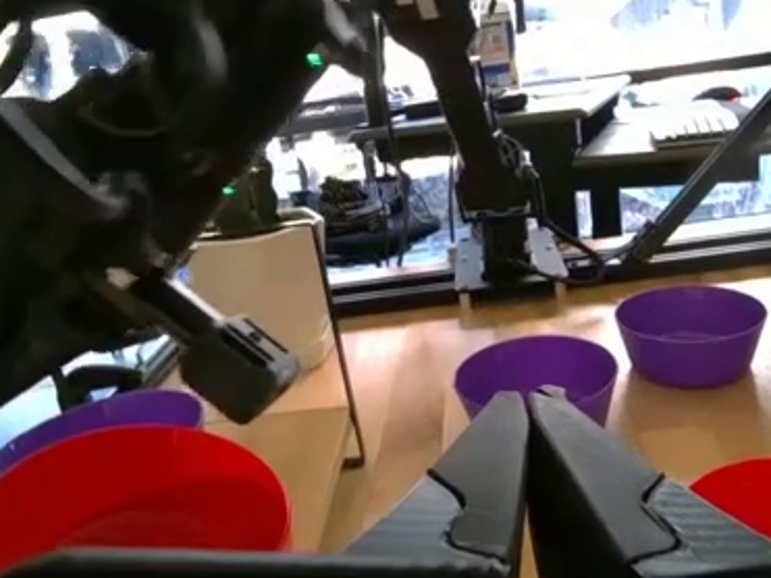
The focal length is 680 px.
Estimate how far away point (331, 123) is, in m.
3.132
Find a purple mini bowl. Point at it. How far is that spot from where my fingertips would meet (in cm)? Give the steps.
Where the fingertips would meet: at (523, 417), depth ≈ 11.0 cm
Purple mini bowl: at (522, 364), depth ≈ 53.7 cm
Forward = object depth - fingertip depth = 53.7 - 11.0 = 42.7 cm
Right of the fingertips ≈ 3.9 cm
Down from the fingertips ≈ 3.3 cm
Distance = √(forward² + right² + down²) = √(42.7² + 3.9² + 3.3²) = 43.0 cm
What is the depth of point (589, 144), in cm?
123.6
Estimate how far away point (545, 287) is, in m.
0.756
